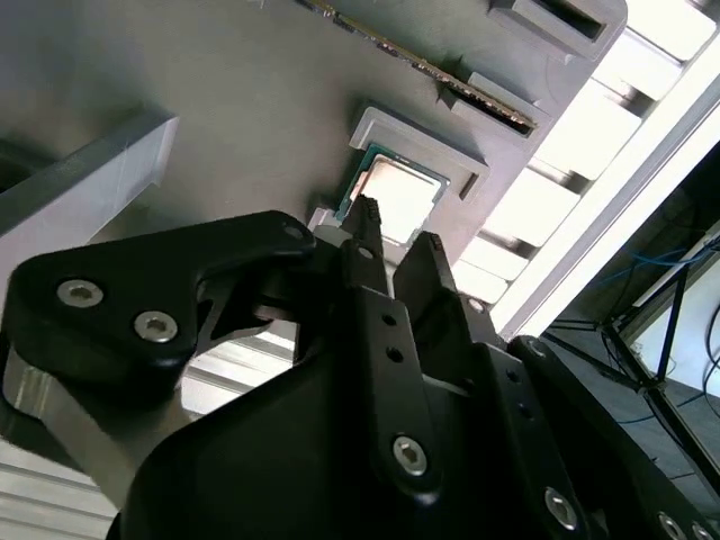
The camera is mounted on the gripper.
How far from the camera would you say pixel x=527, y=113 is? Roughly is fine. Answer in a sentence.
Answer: Relative to the camera, pixel x=527, y=113 sits at a depth of 159 mm.
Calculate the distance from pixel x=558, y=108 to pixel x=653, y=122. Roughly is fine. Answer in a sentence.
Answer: A string stretched from pixel x=558, y=108 to pixel x=653, y=122 would measure 47 mm.
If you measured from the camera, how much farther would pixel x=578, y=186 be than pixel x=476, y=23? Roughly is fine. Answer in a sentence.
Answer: Pixel x=578, y=186 sits deeper in the scene than pixel x=476, y=23, by 44 mm.
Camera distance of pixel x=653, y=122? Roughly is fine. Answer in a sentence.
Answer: In this image, the depth of pixel x=653, y=122 is roughly 192 mm.
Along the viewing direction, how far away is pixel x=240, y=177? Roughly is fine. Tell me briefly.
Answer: Pixel x=240, y=177 has a depth from the camera of 198 mm.
